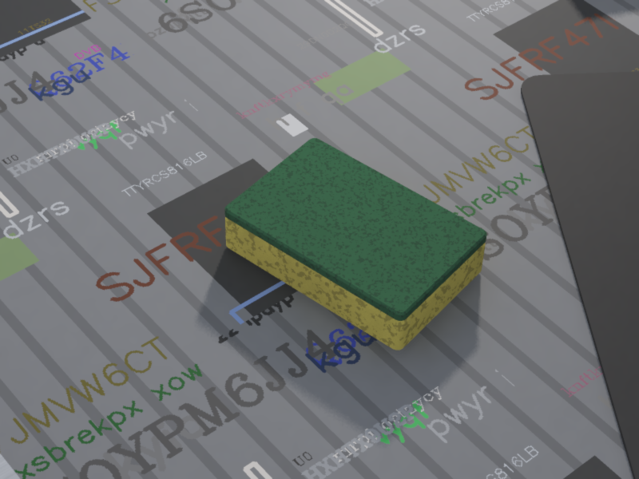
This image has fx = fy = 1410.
Question: how far away is point (445, 279) from the camera in this shot
A rough figure will do. Write numbers in words.
Answer: Sixty-seven centimetres.

Question: how far away is the sponge at pixel (355, 241) from the camera in this shot
A rough figure will do. Write numbers in words.
Answer: Sixty-eight centimetres.

Question: The sponge at pixel (355, 241) to point (229, 184), how far? A rough figure will do. Write numbers in words.
Answer: Ten centimetres.

Question: Let me know whether point (229, 184) is farther from the camera than 200 centimetres.
Answer: No.

Question: Depth of point (355, 251) from the viewer? A rough figure will do. Write numbers in words.
Answer: Sixty-seven centimetres.

